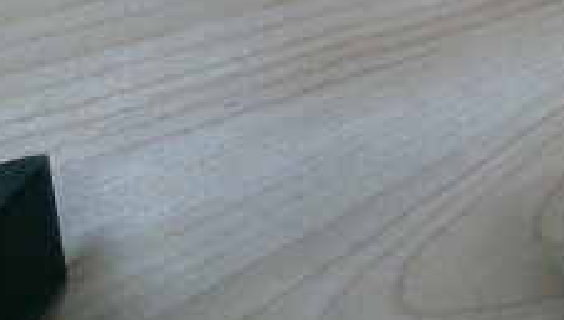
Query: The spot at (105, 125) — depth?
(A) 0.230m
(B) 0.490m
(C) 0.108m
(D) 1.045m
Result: C
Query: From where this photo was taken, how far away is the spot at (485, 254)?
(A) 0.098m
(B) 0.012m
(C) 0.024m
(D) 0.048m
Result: A
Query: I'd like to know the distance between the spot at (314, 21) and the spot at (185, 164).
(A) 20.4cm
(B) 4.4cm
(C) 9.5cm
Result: B
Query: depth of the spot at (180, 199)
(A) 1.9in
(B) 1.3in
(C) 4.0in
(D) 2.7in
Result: C
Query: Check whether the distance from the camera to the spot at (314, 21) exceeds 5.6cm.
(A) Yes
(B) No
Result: A
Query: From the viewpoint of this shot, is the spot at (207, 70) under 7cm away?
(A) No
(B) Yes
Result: A
